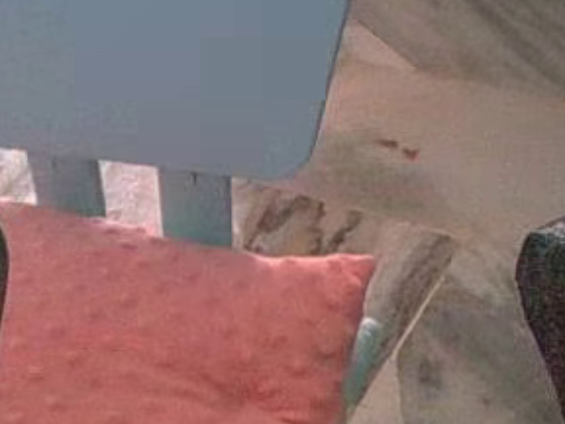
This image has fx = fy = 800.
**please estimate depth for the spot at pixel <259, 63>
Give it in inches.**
16.8

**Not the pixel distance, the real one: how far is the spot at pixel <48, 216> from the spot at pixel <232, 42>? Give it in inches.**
6.2

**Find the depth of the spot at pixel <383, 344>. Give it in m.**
0.949

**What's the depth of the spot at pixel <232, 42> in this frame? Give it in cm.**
42.0

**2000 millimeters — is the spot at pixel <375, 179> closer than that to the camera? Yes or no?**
yes

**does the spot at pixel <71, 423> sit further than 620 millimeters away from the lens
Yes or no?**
no

